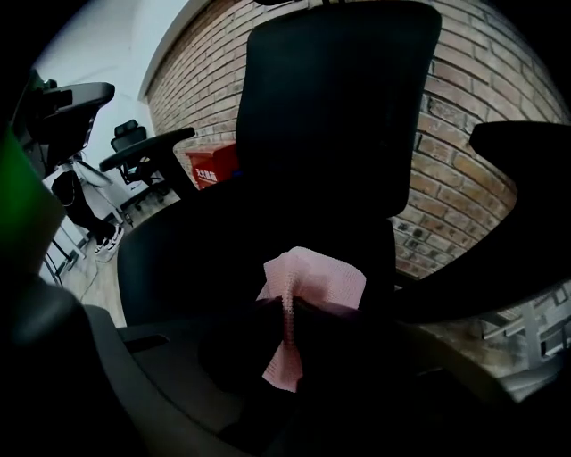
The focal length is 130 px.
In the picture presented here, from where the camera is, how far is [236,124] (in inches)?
12.65

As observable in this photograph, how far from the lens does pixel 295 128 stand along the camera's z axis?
26.5cm

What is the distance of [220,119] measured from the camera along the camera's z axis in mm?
574

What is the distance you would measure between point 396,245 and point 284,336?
58.6cm

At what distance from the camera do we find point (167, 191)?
1.539m

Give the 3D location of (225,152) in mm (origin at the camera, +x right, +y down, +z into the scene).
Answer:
(-256, -326, 486)

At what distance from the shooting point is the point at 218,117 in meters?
0.576

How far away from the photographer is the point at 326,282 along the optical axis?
12.4 centimetres

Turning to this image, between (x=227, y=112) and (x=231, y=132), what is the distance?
0.369ft

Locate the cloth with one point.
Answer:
[307,286]

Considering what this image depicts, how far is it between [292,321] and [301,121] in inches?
13.81

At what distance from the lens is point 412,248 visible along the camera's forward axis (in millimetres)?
426

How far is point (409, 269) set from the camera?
482 mm

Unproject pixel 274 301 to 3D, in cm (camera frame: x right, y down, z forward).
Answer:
(-0.9, 5.2, 9.4)
